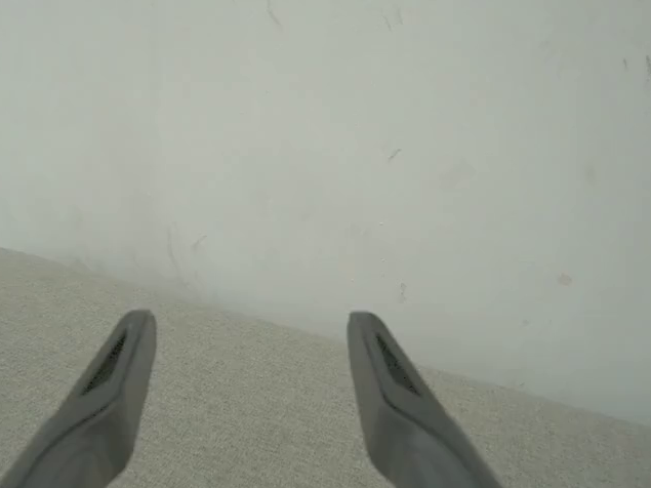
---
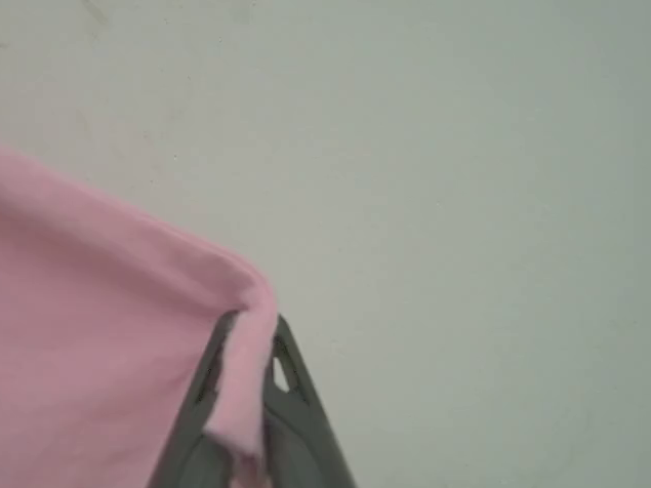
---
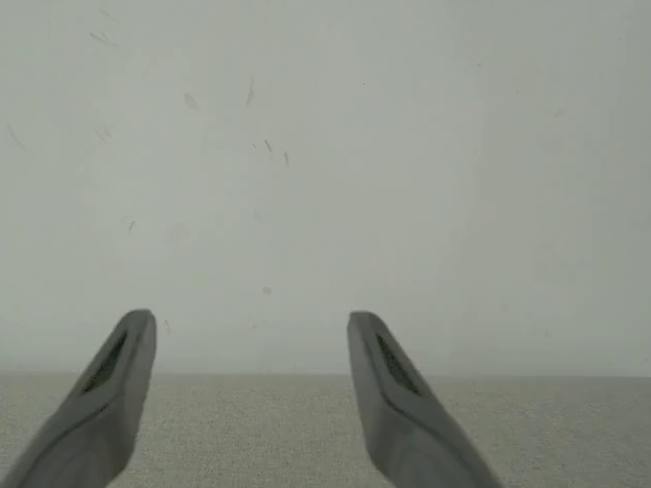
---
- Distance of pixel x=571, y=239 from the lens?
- 0.542 m
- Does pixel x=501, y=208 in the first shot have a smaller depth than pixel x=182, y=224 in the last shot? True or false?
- True
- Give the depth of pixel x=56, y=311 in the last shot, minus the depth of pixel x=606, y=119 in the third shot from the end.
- 0.189 m
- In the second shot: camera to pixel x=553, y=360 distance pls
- 0.243 m
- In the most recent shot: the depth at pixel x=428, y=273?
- 0.550 m
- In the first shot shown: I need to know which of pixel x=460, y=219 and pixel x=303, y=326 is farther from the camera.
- Pixel x=303, y=326
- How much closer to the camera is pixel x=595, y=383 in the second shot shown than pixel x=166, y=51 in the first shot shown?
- 0.190 m
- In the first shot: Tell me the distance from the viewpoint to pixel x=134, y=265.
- 0.559 m
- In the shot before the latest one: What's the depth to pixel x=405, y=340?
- 0.230 m
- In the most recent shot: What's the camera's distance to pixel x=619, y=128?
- 0.512 m
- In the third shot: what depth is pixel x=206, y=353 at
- 0.575 m
